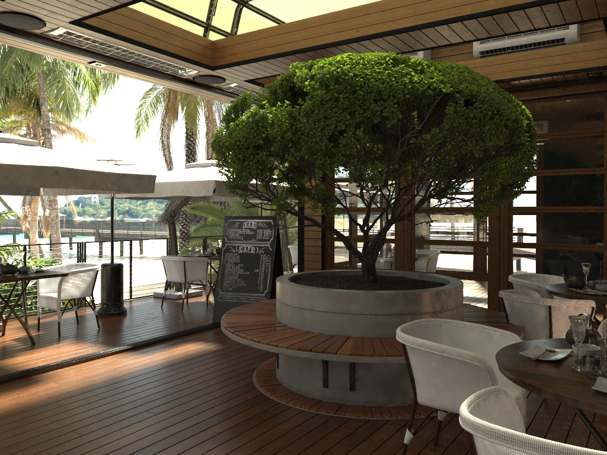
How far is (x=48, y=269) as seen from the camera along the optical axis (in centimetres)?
646

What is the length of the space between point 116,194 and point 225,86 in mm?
2869

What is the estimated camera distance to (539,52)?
233 inches

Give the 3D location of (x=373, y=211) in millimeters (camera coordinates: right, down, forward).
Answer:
(1030, -83, 7708)

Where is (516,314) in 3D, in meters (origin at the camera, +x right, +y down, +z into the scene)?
(1.71, 0.78, 4.24)

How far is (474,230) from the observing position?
6922 mm

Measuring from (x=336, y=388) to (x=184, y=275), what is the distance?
4368 mm

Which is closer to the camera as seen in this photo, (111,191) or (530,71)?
(530,71)

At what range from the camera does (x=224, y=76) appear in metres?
5.94

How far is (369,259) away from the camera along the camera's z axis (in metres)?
4.24

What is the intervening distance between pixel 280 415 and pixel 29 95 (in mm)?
26638

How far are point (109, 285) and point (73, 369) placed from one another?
258 centimetres

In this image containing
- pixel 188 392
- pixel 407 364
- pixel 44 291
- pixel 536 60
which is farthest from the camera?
pixel 44 291

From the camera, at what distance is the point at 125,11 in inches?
185

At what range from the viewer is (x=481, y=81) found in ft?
11.8

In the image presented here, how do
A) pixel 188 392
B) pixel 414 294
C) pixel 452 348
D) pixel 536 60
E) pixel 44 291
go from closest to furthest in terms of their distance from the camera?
pixel 452 348 → pixel 414 294 → pixel 188 392 → pixel 536 60 → pixel 44 291

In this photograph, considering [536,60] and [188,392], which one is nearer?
[188,392]

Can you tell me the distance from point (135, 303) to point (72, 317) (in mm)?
1256

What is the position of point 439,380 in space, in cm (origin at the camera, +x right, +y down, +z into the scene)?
(70, 83, 270)

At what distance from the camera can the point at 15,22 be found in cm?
422

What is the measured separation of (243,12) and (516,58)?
10.5ft

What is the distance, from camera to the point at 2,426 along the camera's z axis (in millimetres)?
3488

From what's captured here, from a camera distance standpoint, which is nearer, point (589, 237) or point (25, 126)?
point (589, 237)
